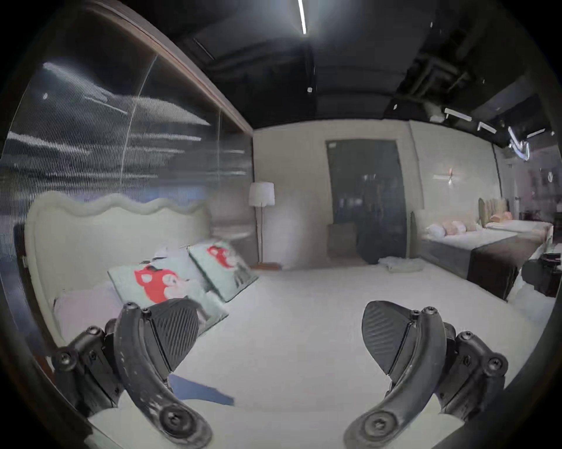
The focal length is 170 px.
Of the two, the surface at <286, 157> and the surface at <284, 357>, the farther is the surface at <286, 157>.
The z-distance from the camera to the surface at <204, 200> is 156cm.
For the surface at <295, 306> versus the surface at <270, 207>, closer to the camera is the surface at <295, 306>.
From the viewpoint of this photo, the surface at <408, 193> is 252cm away.
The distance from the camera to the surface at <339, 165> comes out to 275cm.
